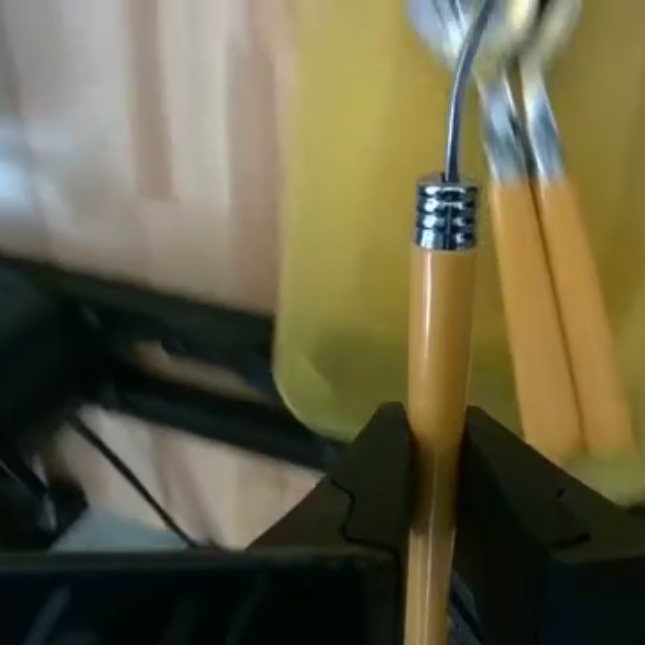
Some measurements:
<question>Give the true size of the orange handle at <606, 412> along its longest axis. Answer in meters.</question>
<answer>0.092 m.</answer>
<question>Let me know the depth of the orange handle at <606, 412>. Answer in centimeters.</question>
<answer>19.1 cm.</answer>
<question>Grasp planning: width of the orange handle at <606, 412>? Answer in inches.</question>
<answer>0.6 in.</answer>
